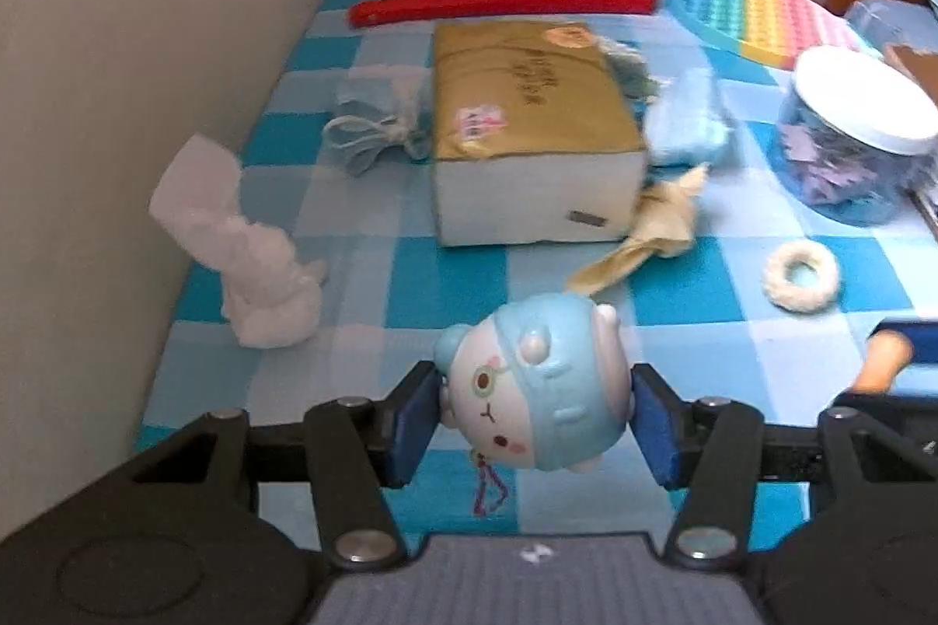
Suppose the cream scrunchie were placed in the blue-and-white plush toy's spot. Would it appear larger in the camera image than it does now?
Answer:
Yes
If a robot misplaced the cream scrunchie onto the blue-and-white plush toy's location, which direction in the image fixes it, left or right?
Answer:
Right
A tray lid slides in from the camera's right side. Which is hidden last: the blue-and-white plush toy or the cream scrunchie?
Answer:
The blue-and-white plush toy
